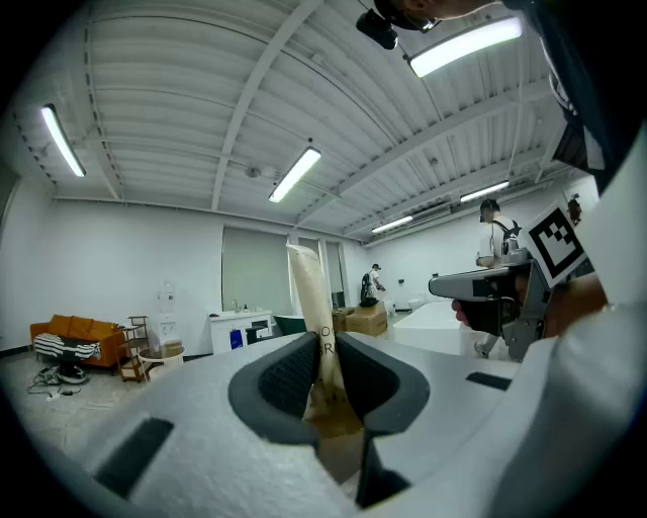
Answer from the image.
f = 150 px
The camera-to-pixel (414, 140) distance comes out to 1.60 m.
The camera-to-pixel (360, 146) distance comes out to 1.84 m.
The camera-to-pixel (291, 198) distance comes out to 2.99 m.
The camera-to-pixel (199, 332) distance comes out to 2.11 m.
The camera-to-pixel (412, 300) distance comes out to 4.17 m.
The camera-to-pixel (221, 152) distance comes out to 1.47 m.
